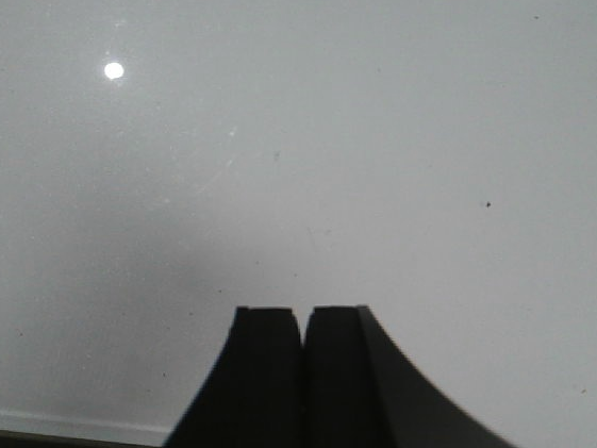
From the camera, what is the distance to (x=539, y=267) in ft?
1.17

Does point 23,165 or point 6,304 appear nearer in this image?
point 6,304

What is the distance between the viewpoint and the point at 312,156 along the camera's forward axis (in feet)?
1.16

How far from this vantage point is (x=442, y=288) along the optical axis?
341mm

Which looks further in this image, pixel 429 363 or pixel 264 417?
pixel 429 363

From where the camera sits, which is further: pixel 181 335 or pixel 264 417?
pixel 181 335

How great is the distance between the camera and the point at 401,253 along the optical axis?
344mm

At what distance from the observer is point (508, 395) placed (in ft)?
1.08

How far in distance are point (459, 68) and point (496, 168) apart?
83 millimetres

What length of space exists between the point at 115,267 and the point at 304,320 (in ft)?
0.39

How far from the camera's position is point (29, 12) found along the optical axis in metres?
0.35

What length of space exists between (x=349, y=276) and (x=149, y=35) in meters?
0.21

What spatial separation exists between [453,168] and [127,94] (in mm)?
229

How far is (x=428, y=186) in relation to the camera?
0.36 m

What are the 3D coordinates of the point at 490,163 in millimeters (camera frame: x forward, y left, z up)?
(374, -136, 43)

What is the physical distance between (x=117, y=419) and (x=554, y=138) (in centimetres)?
34.8

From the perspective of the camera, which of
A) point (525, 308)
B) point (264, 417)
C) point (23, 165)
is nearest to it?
point (264, 417)

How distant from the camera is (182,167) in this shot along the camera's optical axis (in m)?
0.34

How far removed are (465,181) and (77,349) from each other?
0.27m

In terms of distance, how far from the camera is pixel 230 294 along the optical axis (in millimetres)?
319

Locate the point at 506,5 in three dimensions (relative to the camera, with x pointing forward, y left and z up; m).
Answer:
(0.420, -0.167, 0.175)

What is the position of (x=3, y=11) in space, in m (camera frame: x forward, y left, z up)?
(0.350, 0.199, 0.143)

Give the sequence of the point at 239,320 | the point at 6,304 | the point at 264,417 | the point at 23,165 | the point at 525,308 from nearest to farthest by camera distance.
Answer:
the point at 264,417, the point at 239,320, the point at 6,304, the point at 23,165, the point at 525,308
